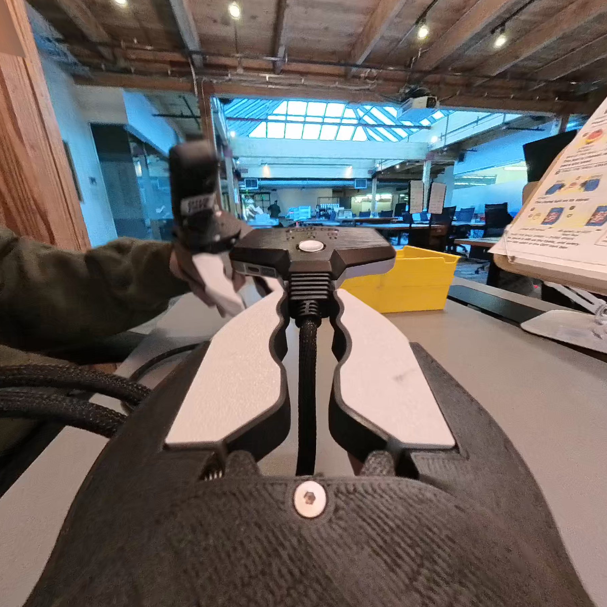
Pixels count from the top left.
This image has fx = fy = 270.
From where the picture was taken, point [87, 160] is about 4255 millimetres away.
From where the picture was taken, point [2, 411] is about 70 millimetres away.
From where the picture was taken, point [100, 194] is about 4543 millimetres away.
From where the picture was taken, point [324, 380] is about 299 millimetres away.
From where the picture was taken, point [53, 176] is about 739 millimetres away.
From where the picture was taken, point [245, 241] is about 167 millimetres away.
